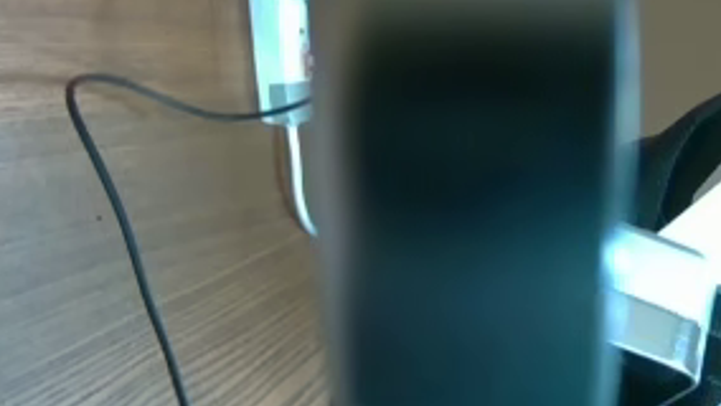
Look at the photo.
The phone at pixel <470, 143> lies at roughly 45 millimetres from the camera.
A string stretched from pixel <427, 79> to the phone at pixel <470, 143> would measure 4 millimetres.
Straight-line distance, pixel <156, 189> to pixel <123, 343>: 91 millimetres.
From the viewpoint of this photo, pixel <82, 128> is 462 millimetres away.
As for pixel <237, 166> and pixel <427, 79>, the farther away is pixel <237, 166>.
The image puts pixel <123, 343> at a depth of 487 millimetres.
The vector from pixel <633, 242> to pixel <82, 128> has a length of 379 millimetres.
